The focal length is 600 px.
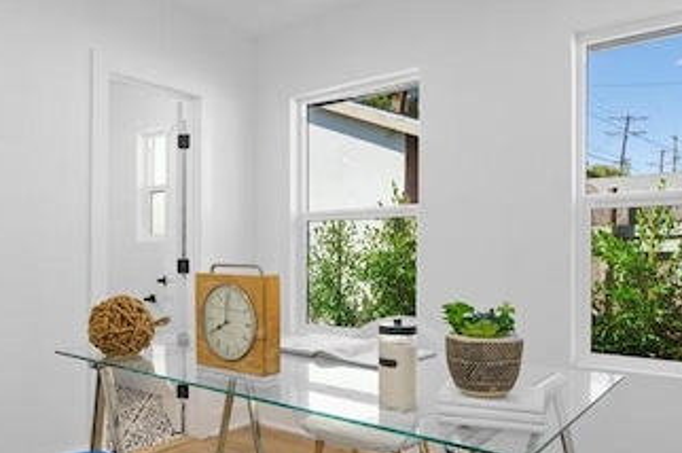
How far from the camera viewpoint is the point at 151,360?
5.51 feet

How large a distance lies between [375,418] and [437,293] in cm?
212

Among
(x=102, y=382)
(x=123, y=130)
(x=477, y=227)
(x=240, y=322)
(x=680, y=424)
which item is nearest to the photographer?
(x=240, y=322)

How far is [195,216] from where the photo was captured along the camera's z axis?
3.71m

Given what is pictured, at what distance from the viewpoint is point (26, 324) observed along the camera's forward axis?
2.78 metres

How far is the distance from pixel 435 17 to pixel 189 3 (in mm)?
1450

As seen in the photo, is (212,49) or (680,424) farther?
(212,49)

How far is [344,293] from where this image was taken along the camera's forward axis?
151 inches

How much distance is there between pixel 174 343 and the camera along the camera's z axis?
77.7 inches

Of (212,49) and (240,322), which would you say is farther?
(212,49)

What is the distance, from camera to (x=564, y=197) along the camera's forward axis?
290cm

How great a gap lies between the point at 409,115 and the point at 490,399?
8.21ft

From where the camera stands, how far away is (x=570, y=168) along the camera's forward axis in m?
2.89

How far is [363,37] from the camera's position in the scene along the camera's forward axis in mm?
3631

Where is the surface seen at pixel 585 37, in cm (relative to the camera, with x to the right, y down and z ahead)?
(113, -88, 295)

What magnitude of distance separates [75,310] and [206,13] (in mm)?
1980

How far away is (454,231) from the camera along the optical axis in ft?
10.5

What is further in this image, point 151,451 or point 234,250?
point 234,250

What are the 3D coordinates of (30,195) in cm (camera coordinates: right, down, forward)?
(-153, -15, 283)

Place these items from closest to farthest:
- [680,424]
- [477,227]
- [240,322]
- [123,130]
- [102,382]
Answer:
[240,322]
[102,382]
[680,424]
[477,227]
[123,130]

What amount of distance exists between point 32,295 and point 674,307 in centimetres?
298

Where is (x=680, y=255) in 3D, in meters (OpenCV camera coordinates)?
(1.47, 0.13, 2.75)

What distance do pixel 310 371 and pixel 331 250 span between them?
7.56ft
